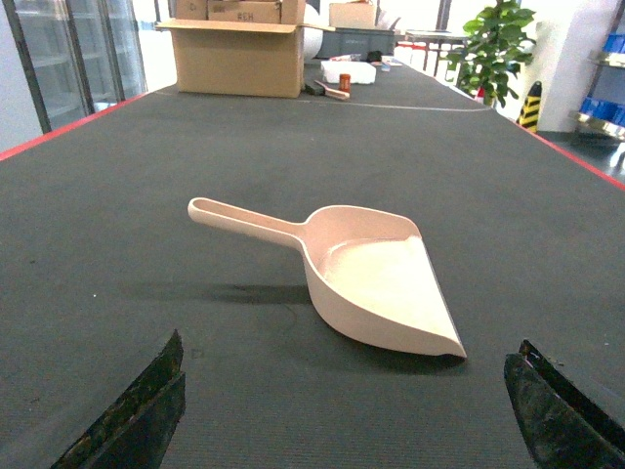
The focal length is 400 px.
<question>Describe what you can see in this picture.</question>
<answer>A pale peach scoop lies on a dark work surface between two dark gripper fingers, with cardboard boxes, a plant and other items in the background.</answer>
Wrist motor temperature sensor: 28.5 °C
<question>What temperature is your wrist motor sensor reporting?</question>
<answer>The wrist motor sensor reports 28.5 °C.</answer>
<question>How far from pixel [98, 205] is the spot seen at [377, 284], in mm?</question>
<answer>459</answer>
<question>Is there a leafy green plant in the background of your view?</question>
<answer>Yes, on the right.</answer>
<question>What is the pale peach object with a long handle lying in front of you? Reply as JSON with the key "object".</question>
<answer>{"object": "scoop"}</answer>
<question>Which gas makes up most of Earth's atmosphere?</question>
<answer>Nitrogen.</answer>
